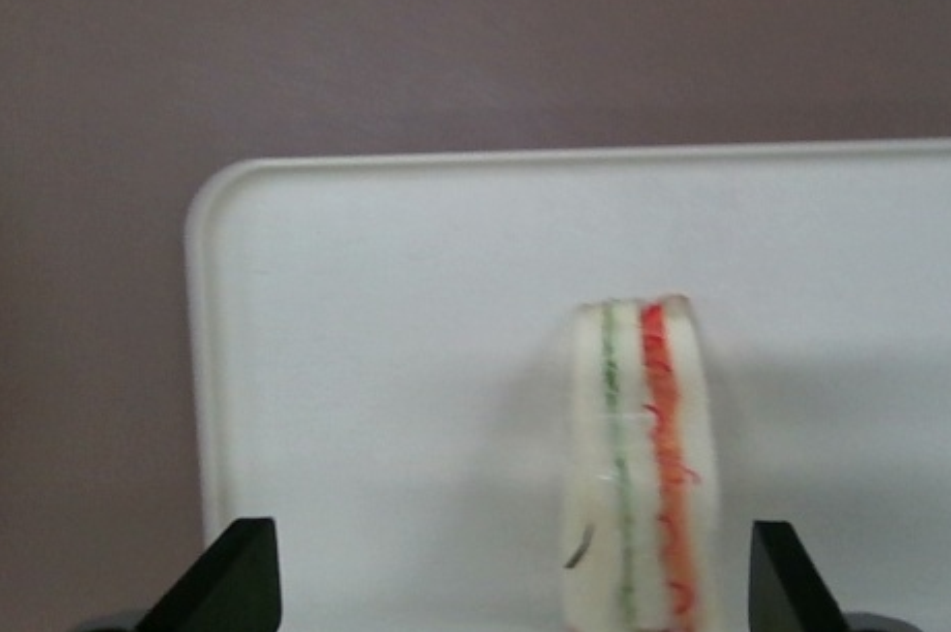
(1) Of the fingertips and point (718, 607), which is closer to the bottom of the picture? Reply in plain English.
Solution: Point (718, 607) is closer to the bottom edge than the fingertips.
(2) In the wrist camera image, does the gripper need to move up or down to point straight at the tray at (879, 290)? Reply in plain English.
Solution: I'd say up.
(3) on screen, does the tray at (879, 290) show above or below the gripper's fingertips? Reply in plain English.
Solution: The tray at (879, 290) appears above the gripper's fingertips in the 2D image.
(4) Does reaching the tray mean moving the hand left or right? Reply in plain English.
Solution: Right, judging by the image.
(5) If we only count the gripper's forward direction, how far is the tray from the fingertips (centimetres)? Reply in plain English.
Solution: Around 19.0 centimetres to go.
